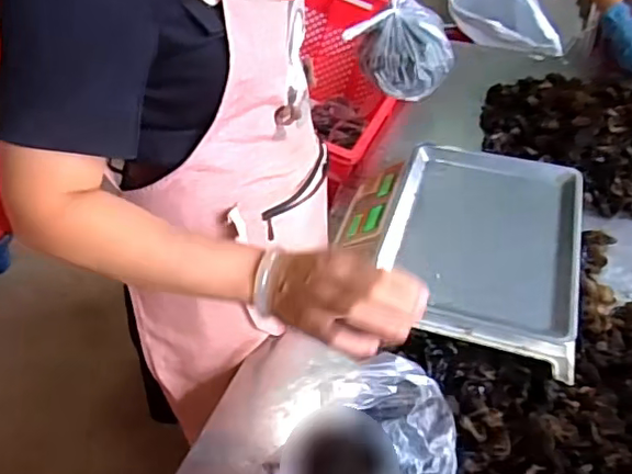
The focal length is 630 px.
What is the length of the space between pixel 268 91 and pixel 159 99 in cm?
12.3

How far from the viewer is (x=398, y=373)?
2.079ft

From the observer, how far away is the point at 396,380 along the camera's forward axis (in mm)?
628

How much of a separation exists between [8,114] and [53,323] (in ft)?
3.85

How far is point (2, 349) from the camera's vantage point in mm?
1531

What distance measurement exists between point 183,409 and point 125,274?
36.1 centimetres

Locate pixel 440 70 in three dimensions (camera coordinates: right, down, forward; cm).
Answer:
(17.1, -23.0, 87.9)

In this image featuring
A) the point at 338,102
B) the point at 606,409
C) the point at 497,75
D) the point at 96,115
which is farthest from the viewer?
the point at 338,102

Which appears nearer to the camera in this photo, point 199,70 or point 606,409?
point 199,70

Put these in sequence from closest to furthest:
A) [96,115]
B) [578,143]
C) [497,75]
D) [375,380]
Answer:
[96,115] < [375,380] < [578,143] < [497,75]

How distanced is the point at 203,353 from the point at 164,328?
59 mm

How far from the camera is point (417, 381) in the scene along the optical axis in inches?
25.50

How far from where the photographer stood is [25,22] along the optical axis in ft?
1.62

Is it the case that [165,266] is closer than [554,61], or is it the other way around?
[165,266]

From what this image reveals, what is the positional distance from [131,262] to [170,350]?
0.25 m

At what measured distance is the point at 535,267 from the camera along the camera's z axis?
80.7 centimetres

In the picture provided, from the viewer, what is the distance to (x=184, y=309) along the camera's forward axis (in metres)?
0.76

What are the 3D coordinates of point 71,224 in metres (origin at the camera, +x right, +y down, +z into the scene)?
(-0.220, -0.011, 0.556)

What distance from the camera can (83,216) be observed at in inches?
21.92

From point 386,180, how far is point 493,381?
1.089 feet

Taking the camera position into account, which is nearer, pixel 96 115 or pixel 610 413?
pixel 96 115

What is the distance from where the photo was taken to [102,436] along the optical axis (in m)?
1.43

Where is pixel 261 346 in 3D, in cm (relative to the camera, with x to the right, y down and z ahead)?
(-7.0, 14.0, 80.7)
